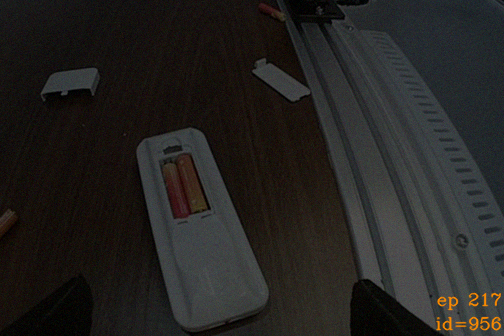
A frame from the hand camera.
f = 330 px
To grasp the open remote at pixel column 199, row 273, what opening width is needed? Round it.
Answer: 0.05 m
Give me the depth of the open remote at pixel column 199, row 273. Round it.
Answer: 0.15 m
